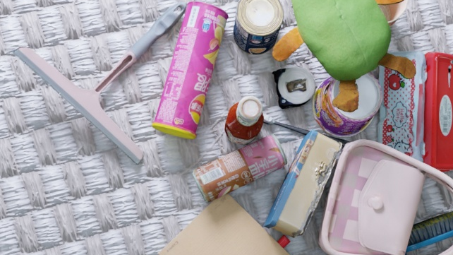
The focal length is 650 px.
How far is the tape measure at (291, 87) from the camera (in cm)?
107.9
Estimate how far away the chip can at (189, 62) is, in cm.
103.8
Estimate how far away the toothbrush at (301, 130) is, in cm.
108.8
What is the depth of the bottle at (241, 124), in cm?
97.8
